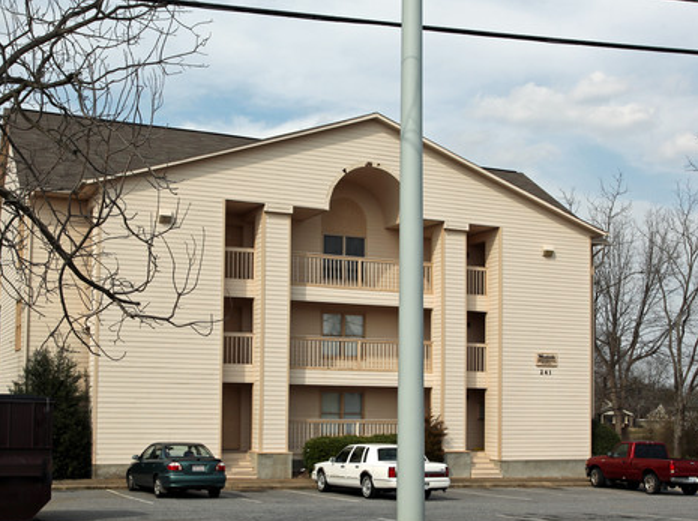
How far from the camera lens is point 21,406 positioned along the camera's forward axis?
17.2 m

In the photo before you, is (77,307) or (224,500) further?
(77,307)

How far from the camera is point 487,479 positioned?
112ft

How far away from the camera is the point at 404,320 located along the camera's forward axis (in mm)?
11097

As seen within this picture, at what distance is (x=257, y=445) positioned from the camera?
31.5 meters

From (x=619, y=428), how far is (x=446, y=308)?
80.2ft

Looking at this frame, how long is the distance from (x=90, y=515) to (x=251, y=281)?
14.0 metres

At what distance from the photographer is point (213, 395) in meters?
30.8

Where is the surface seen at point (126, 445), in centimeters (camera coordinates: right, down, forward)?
(-647, 538, 2952)

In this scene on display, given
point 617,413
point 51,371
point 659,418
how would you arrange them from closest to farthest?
1. point 51,371
2. point 617,413
3. point 659,418

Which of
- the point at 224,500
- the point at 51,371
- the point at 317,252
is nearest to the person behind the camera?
the point at 224,500

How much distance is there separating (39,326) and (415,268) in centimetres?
2320

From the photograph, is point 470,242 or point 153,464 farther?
point 470,242

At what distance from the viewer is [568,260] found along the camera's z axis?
37130mm

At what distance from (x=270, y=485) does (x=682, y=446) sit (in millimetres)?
23723

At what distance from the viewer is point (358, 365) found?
34301 millimetres

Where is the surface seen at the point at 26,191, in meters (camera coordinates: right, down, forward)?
(-3.77, -0.81, 11.83)

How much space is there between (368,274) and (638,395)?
47.5 m

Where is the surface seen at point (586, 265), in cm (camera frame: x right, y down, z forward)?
(857, 17, 3747)

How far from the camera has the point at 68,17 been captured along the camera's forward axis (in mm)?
11944

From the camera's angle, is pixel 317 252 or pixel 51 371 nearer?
pixel 51 371

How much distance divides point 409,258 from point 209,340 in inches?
805

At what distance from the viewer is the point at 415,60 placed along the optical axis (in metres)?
11.3
